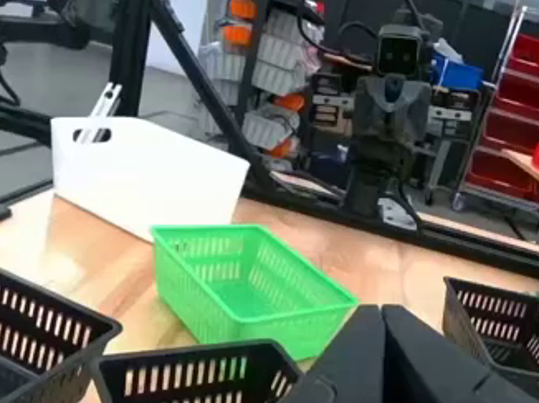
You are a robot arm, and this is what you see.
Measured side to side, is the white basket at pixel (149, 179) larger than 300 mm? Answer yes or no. no
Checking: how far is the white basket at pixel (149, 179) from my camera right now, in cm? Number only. 50.8
